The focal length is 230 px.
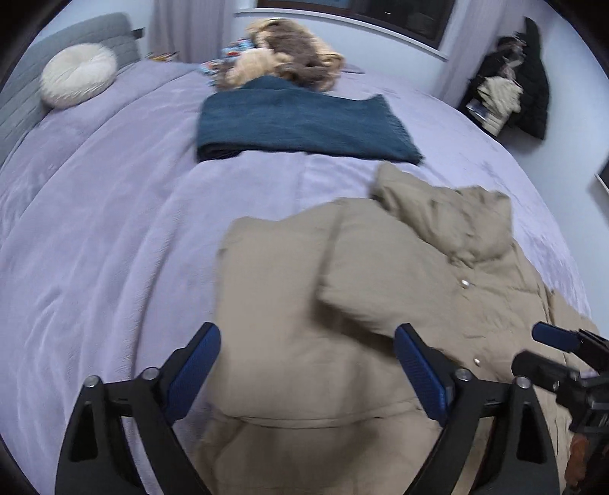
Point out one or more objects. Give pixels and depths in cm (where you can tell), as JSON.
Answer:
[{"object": "puffy collar", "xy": [457, 221], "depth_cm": 26.0}, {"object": "grey headboard", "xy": [23, 95]}, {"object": "beige quilted puffer jacket", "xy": [381, 305]}, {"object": "lavender bedspread", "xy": [114, 229], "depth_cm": 21.6}, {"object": "round cream cushion", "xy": [78, 78]}, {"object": "folded dark-blue denim garment", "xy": [301, 118], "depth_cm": 39.1}]

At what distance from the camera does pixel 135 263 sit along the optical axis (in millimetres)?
186

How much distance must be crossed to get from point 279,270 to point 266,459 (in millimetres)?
157

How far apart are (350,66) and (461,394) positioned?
129.1 cm

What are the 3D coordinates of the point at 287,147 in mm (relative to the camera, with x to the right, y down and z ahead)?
(-31, -182, 353)

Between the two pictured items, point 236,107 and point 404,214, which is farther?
point 236,107

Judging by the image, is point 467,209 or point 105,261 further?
point 467,209

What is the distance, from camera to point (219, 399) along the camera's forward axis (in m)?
0.137

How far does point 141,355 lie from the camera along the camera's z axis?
0.511 ft

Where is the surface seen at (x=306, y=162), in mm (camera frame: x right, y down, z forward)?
(-1, -154, 353)

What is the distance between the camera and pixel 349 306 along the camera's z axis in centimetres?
16.1

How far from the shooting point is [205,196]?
26.7 cm

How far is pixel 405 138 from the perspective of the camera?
42.1cm

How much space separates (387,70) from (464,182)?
1.409 meters

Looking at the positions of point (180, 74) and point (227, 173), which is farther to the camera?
point (180, 74)

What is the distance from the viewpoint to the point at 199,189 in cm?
27.1

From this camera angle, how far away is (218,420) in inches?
5.37

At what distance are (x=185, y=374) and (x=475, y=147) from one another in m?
0.987
